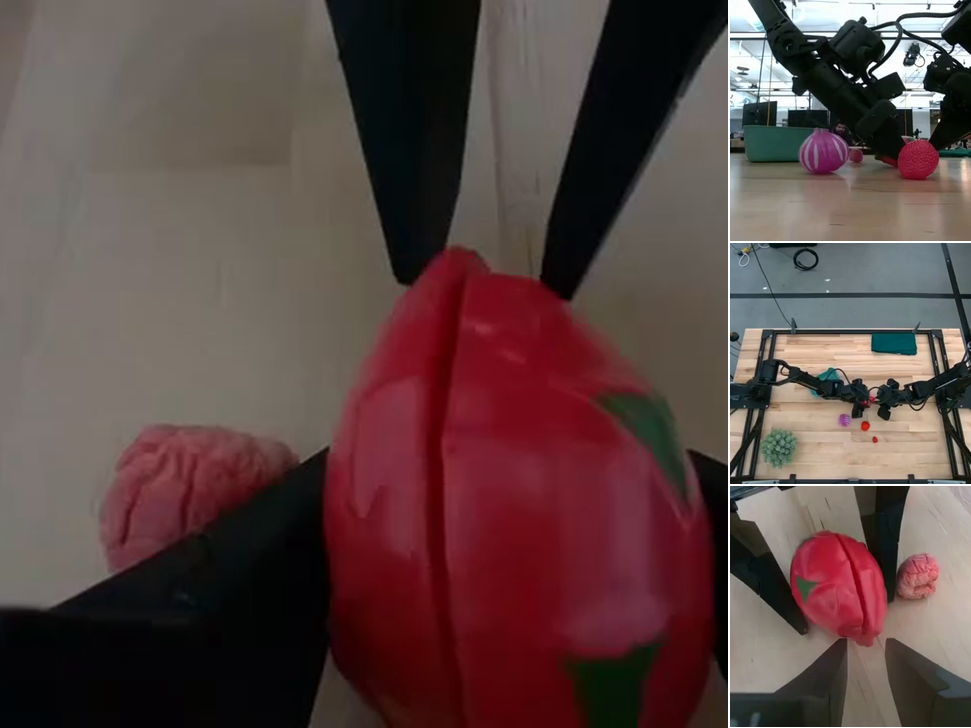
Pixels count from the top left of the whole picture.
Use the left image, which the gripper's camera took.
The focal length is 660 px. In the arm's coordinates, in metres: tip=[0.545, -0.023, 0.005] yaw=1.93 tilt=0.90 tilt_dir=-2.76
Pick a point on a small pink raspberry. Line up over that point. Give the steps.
Small pink raspberry: pixel (191, 492)
Where the gripper would land: (508, 484)
Error right in the image ~ -0.046 m
Error up in the image ~ -0.007 m
Image right, in the arm's axes = (cos(yaw), sin(yaw)) = (cos(1.93), sin(1.93)) = (-0.352, 0.936)
Image up, in the arm's axes = (-sin(yaw), cos(yaw)) = (-0.936, -0.352)
Move = error right * image right + error up * image up = -0.046 * (-0.352, 0.936) + (-0.007) * (-0.936, -0.352) = (0.023, -0.041) m
Target = tip + move = (0.545, -0.023) + (0.023, -0.041) = (0.568, -0.064) m
Distance to move = sqrt(0.023**2 + (-0.041)**2) = 0.047 m
Lined up already (within 0.02 m)? 0.047 >= 0.02, so no
